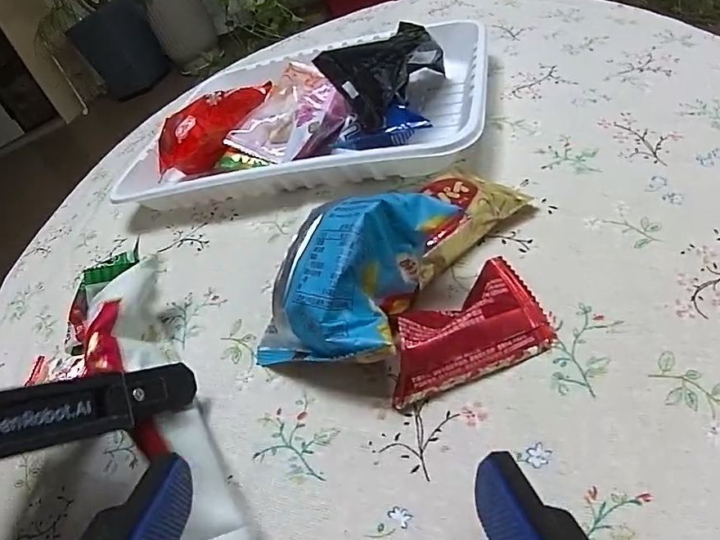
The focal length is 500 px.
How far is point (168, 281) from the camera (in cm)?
30.0
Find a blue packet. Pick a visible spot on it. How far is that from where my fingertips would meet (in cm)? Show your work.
Where the fingertips would meet: at (336, 468), depth: about 12.9 cm
Blue packet: at (349, 269), depth: about 18.6 cm
Ahead = object depth - fingertip depth = 18.6 - 12.9 = 5.7 cm
Right of the fingertips: about 0.6 cm
Down from the fingertips: about -5.9 cm
Total distance = sqrt(ahead^2 + right^2 + down^2) = sqrt(5.7^2 + 0.6^2 + (-5.9)^2) = 8.2 cm
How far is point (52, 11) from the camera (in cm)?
201.7
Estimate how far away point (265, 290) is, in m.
0.260
